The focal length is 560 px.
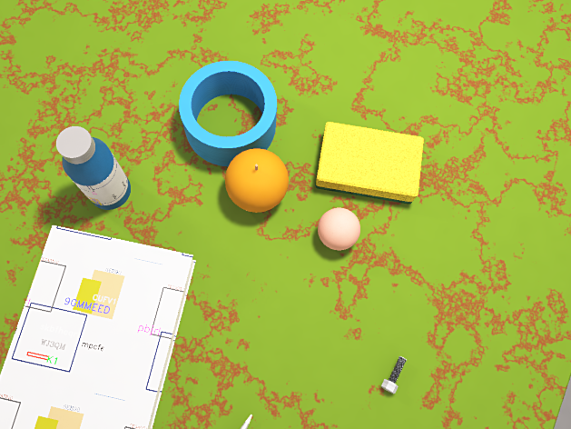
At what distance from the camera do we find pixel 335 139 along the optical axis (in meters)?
0.59

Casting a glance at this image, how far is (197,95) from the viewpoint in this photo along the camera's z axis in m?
0.59

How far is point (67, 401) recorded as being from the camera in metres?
0.51

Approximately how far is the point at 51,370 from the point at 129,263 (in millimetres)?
120

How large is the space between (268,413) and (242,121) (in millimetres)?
307

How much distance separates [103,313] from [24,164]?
19.4cm

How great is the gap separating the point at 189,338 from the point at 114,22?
38.0 cm

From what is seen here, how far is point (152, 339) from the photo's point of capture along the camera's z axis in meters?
0.53

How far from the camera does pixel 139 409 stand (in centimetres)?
50.6

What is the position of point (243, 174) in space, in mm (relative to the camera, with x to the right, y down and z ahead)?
(-41, -39, 542)

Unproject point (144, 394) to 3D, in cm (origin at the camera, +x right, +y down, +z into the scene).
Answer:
(-12.9, 16.4, 51.0)

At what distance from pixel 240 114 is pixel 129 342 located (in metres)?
0.27

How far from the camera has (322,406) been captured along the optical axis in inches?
21.09

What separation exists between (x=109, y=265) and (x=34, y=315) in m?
0.08

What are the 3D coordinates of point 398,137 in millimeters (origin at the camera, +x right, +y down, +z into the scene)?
(119, -81, 594)

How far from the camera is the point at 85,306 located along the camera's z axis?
0.53 metres

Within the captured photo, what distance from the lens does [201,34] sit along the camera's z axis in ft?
2.15

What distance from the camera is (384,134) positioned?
1.950 ft
